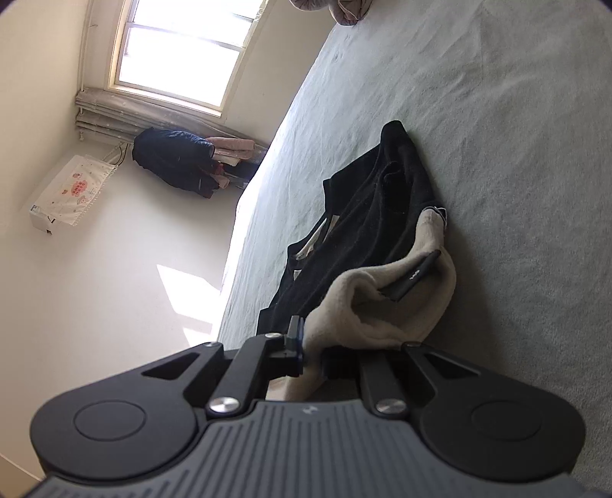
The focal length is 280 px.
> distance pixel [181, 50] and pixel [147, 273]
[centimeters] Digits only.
206
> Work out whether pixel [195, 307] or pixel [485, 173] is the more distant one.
pixel [195, 307]
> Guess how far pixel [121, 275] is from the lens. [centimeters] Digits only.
185
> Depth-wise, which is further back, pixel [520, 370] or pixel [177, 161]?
pixel [177, 161]
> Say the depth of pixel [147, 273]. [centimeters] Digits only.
198
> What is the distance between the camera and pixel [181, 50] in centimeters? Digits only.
195
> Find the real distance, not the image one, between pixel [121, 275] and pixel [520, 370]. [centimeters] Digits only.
234
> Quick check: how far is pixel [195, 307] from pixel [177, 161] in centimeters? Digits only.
134
